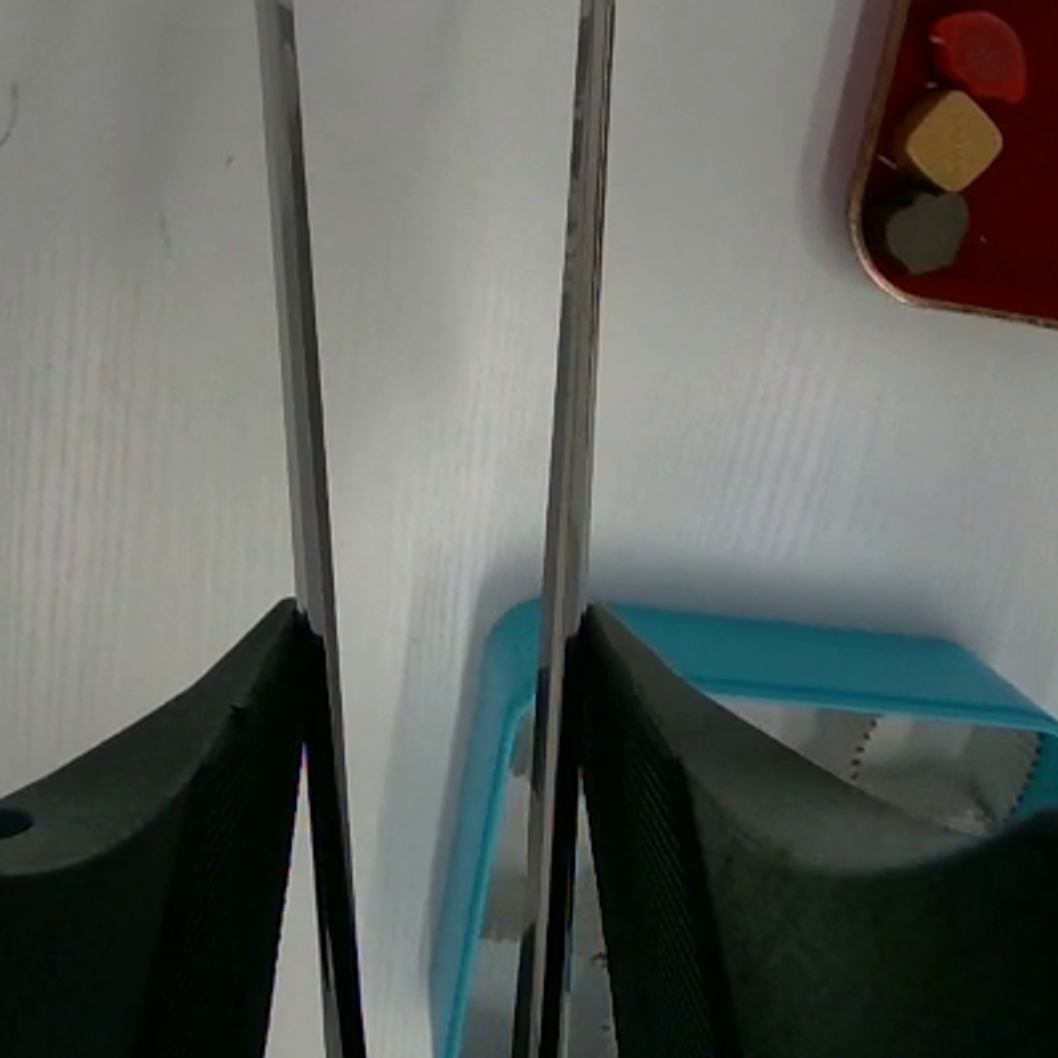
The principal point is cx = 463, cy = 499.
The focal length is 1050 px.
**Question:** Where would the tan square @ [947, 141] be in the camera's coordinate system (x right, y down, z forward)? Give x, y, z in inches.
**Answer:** (5.6, -4.2, 12.0)

